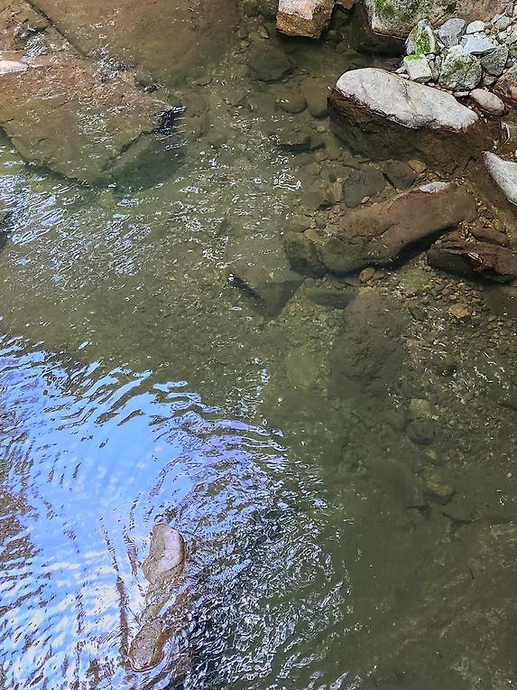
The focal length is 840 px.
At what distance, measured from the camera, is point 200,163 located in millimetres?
5174

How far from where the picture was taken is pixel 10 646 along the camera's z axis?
3455 millimetres

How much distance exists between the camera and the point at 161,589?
3.57 meters

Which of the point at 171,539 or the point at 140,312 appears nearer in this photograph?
the point at 171,539

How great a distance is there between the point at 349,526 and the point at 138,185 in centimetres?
249

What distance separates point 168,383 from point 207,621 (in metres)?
1.26

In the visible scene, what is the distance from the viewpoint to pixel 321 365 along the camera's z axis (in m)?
4.31

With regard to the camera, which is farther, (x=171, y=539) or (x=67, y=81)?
(x=67, y=81)

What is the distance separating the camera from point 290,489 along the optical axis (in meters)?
3.89

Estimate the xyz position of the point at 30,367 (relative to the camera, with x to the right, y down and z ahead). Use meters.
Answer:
(-1.19, 0.11, 4.36)

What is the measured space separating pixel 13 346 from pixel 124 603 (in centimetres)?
158

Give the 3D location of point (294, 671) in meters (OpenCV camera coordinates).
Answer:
(0.14, 1.29, 3.36)

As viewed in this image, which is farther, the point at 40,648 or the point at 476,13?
the point at 476,13

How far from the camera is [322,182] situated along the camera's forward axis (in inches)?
200

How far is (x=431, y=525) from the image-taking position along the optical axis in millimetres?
3751

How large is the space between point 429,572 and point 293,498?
2.20 ft

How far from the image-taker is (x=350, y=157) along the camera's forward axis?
520 cm

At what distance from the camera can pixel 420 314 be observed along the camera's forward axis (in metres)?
4.49

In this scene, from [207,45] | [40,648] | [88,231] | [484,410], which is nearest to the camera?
[40,648]

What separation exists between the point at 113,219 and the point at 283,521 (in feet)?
7.05

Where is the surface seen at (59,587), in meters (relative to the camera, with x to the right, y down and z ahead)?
(-0.86, 1.04, 3.62)

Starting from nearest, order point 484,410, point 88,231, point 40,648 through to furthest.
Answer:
point 40,648, point 484,410, point 88,231

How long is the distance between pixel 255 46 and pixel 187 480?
3.31 meters
